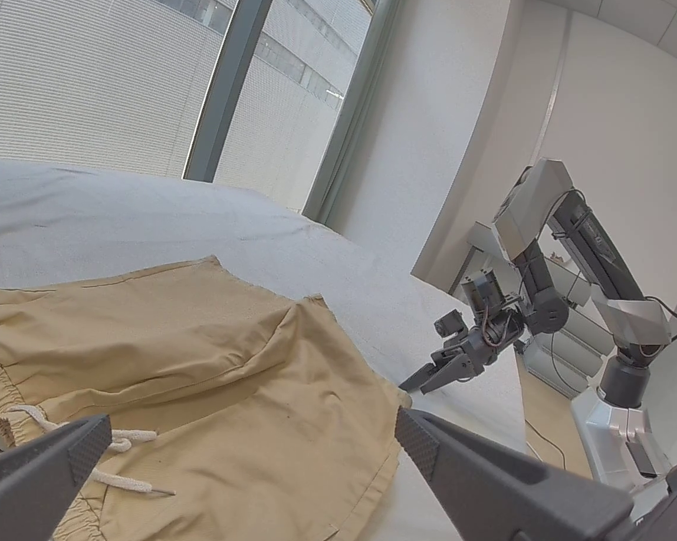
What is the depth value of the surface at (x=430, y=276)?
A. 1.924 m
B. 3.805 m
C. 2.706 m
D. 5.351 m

C.

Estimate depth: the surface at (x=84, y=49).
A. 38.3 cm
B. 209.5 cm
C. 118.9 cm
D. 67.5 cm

D.

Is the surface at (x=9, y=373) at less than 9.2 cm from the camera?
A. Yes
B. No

B.

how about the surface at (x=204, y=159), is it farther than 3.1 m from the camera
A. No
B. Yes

A.

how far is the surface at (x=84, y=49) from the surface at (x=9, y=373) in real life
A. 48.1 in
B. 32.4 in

A.

